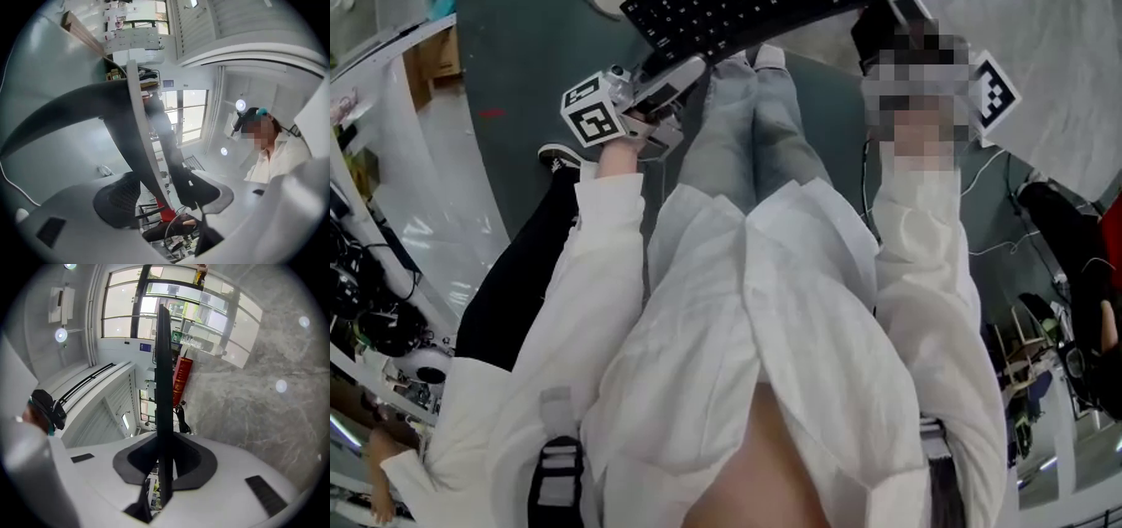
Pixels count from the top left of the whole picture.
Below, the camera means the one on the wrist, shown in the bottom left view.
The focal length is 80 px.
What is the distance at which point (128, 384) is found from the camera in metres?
3.672

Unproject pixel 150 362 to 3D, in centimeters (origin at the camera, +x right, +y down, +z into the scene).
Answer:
(-63.4, -130.9, 305.0)

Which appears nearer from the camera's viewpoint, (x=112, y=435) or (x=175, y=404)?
(x=175, y=404)

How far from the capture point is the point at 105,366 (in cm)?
286.8

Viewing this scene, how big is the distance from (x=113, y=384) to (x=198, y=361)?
97.89 inches

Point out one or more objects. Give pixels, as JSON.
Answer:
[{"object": "keyboard", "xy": [164, 368]}]

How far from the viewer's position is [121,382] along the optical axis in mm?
2993

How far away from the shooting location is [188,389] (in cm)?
30.1

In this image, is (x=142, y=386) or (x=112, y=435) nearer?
(x=112, y=435)

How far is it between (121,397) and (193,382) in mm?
3608

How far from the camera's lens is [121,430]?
3.313 metres

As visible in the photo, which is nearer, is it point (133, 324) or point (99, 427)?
point (99, 427)

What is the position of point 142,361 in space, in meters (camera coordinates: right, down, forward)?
(-0.995, -1.380, 3.066)

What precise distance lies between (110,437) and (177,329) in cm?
492.9

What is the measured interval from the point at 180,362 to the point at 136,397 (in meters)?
4.589

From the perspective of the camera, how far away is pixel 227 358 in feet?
0.316

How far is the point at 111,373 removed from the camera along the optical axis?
85.77 inches

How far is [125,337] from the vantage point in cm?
261.0
